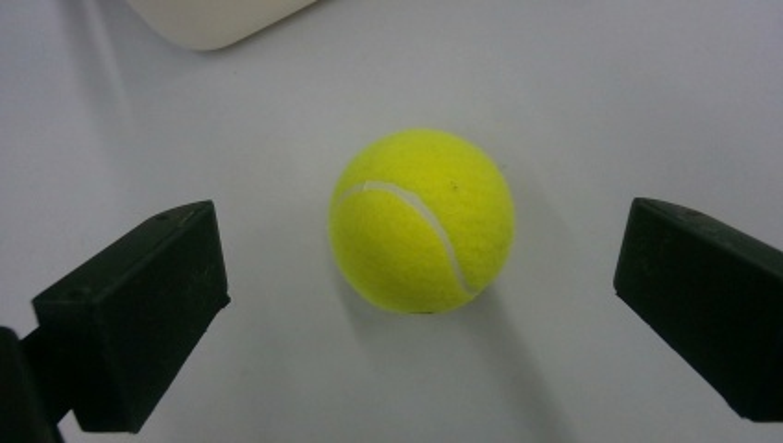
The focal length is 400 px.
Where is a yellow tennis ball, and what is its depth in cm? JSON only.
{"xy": [421, 222], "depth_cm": 11.8}
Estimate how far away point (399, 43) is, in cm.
21.4
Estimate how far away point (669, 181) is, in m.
0.177
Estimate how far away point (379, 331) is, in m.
0.172
